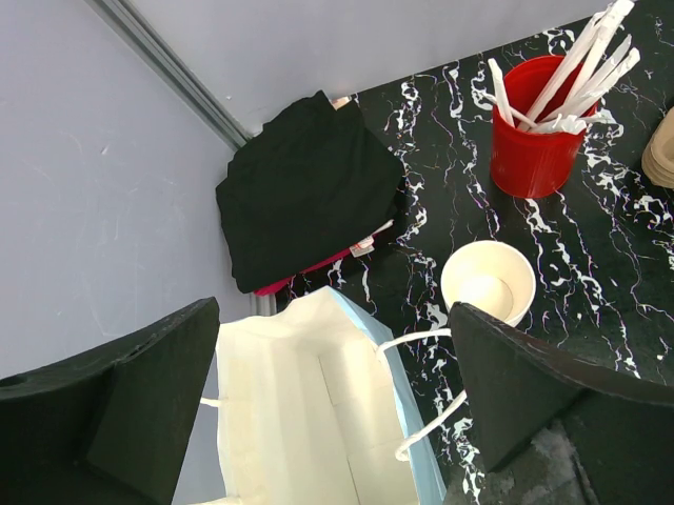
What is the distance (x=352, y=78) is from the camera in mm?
687

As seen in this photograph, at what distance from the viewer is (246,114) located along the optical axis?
73.4 centimetres

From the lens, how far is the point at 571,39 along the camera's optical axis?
625 mm

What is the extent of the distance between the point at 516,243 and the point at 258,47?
0.467 meters

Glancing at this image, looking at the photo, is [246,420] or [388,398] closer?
[246,420]

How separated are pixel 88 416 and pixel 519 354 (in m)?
0.089

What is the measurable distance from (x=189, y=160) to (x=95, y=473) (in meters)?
0.599

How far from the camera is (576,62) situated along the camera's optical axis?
43.7 centimetres

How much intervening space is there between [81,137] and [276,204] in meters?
0.269

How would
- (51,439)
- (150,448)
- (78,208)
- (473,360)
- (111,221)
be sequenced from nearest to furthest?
(51,439), (150,448), (473,360), (78,208), (111,221)

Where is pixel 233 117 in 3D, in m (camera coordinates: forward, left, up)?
(0.731, 0.188, 0.249)

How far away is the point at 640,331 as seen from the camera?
0.481 m

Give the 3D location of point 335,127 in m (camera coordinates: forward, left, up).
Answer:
(0.640, 0.005, 0.200)

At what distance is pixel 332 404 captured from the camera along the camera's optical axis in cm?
56.2

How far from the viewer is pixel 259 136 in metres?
0.699

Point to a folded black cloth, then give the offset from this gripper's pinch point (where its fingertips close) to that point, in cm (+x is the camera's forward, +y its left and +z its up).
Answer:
(305, 189), offset (46.7, 4.7, 11.9)

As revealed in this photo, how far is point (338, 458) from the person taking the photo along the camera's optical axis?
0.513 m

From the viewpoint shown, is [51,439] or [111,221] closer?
[51,439]
